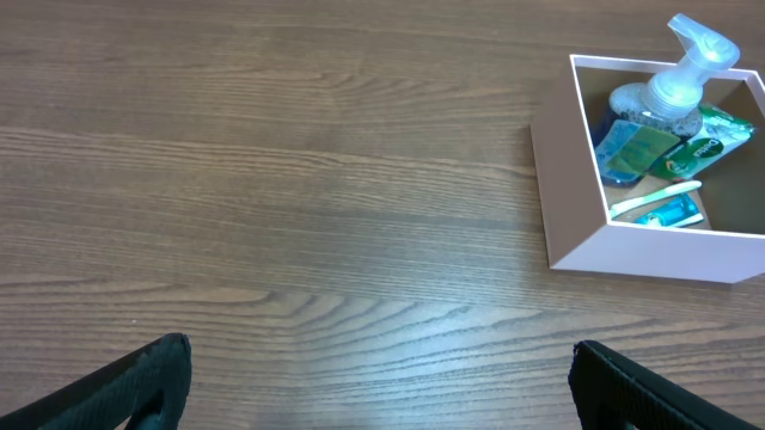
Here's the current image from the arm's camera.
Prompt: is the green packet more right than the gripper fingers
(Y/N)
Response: Y

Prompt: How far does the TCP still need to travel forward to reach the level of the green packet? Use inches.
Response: about 11.4 in

